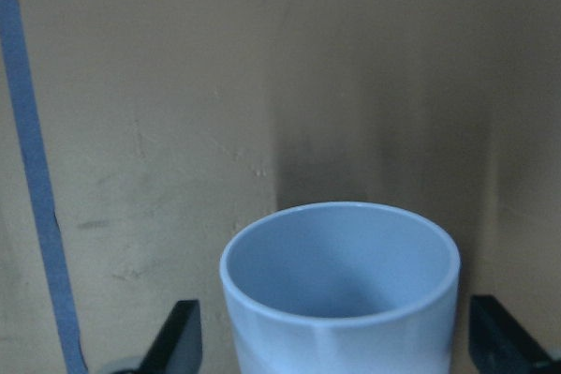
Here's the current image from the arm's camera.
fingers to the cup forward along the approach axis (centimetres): 2.4
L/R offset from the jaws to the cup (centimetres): right by 0.4
